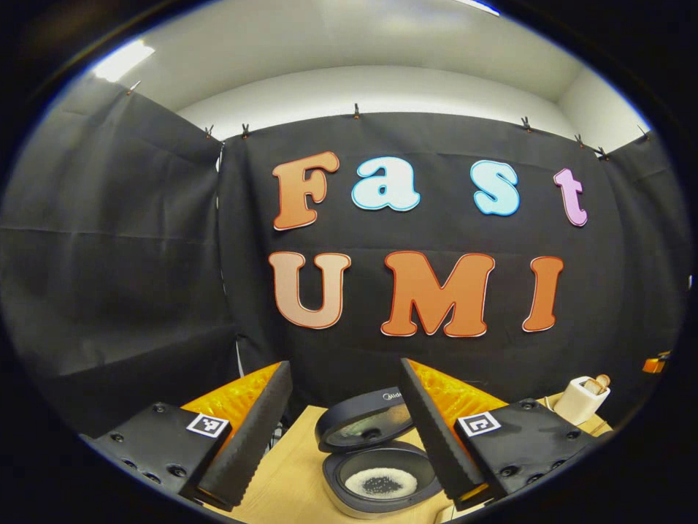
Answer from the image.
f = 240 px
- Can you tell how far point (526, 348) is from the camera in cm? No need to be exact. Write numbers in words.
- Fifty-nine centimetres.
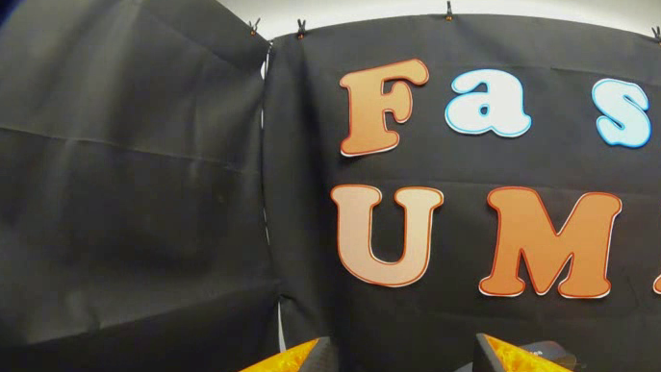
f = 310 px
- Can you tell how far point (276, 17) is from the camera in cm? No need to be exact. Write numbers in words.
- One hundred seventeen centimetres.
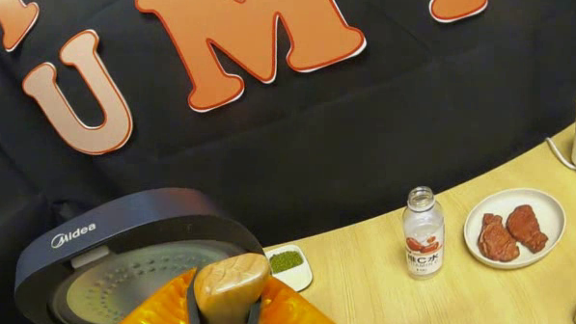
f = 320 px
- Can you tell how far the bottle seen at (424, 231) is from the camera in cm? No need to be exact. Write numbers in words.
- Thirty-nine centimetres.
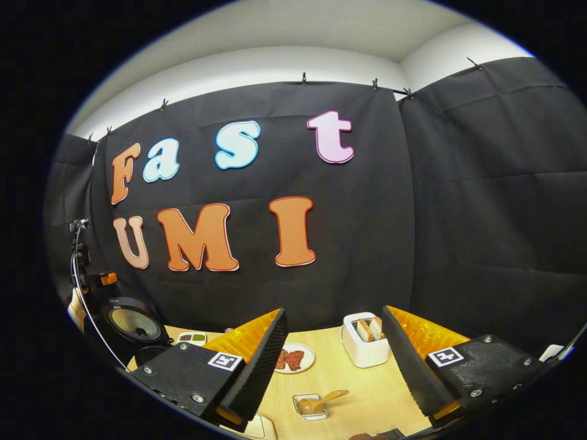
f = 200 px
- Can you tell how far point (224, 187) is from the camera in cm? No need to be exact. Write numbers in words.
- Seventy-one centimetres.
